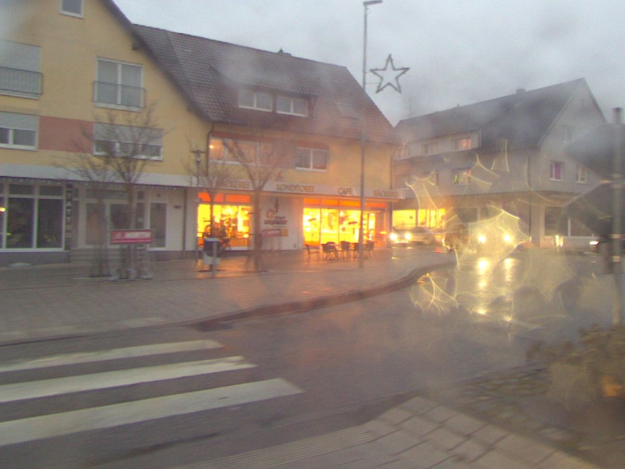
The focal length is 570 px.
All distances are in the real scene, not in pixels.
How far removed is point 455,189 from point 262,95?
73.3 ft

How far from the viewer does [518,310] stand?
882 cm

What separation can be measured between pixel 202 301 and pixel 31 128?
18966mm

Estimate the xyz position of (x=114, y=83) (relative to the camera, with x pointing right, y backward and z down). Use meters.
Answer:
(-8.91, -26.12, -6.58)

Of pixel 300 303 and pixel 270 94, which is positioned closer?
pixel 300 303

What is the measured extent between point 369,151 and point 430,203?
18174 millimetres

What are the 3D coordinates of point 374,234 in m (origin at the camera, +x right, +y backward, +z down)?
(3.75, -33.77, 0.00)

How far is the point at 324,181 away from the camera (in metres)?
30.3

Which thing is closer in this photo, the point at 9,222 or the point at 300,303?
the point at 300,303

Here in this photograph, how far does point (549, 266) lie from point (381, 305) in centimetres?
902

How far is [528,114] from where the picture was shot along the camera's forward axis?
4269cm

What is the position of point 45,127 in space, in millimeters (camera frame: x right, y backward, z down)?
(-11247, -24630, -4374)

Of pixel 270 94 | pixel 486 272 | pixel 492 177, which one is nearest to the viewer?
pixel 486 272

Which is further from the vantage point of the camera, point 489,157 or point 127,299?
point 489,157

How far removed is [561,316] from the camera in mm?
8322

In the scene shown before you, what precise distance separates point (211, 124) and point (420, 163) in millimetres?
26845

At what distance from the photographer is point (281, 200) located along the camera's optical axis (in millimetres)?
30407

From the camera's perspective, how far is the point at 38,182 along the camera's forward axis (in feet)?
80.6

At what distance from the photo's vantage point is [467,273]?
15.1 meters

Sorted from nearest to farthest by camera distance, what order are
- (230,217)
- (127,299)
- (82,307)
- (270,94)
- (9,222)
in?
(82,307), (127,299), (9,222), (270,94), (230,217)

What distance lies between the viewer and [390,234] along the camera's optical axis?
130 ft

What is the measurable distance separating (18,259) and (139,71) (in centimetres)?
948

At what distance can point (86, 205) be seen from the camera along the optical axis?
26211 millimetres
